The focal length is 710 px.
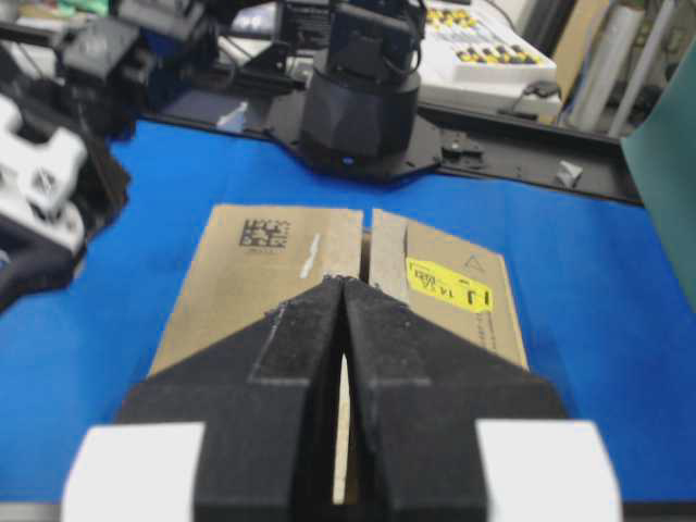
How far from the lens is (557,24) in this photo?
2949mm

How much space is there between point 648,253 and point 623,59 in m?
2.454

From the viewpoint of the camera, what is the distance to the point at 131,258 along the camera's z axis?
1.949 ft

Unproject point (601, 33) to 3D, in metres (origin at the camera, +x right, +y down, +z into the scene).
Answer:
(1.062, -0.972, 2.897)

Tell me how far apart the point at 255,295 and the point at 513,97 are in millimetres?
933

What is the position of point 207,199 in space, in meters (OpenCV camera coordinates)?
(-0.132, -0.068, 0.685)

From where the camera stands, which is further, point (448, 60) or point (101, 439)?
point (448, 60)

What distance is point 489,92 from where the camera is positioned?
3.986 feet

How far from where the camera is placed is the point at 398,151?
0.811 m

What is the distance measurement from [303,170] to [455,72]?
557 mm

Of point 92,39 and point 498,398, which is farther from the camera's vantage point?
point 92,39

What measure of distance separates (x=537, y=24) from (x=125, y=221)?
2751 millimetres

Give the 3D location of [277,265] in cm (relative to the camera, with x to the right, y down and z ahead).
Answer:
(-4.1, -0.3, 43.9)

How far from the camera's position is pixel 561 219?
2.547 feet

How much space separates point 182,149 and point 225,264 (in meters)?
0.354

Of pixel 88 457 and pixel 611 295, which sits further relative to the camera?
pixel 611 295

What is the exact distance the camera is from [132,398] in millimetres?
93

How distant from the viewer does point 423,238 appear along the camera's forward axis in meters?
0.474

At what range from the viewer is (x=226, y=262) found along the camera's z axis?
436 mm

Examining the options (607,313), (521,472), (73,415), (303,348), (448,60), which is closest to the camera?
(521,472)

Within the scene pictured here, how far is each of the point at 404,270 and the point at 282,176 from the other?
33.7 cm

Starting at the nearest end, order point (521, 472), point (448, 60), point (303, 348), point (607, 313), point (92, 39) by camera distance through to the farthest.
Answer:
point (521, 472)
point (303, 348)
point (92, 39)
point (607, 313)
point (448, 60)

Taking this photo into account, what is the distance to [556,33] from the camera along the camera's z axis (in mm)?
2973
